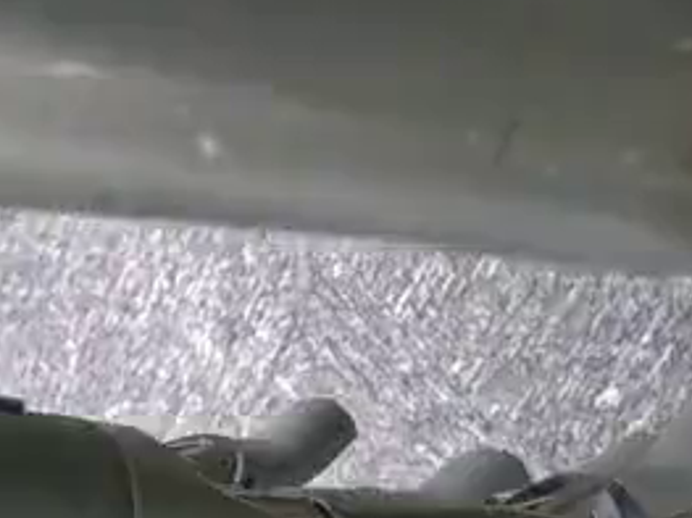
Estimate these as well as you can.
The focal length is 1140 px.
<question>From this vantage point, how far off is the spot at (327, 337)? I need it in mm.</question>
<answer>750 millimetres</answer>
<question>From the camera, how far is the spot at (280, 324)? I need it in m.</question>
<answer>0.779 metres</answer>
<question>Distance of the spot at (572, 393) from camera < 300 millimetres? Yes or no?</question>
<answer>no</answer>
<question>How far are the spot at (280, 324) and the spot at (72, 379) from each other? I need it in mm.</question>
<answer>247 millimetres</answer>
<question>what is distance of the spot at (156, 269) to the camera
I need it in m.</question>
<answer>0.859 metres</answer>
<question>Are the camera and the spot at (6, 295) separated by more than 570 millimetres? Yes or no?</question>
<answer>yes</answer>
